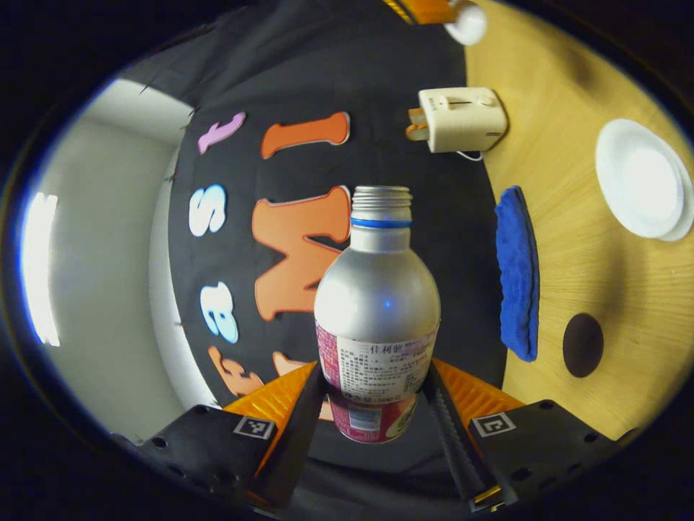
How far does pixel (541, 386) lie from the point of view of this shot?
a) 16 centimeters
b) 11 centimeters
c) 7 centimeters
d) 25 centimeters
d)
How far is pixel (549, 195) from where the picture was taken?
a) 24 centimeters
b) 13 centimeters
a)
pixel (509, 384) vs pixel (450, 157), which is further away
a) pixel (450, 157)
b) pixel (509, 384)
a)
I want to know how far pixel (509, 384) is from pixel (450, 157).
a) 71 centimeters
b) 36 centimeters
a)
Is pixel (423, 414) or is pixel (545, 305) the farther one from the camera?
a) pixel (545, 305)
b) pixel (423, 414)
b)
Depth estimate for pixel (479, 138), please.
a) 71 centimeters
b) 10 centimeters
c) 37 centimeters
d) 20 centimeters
c)
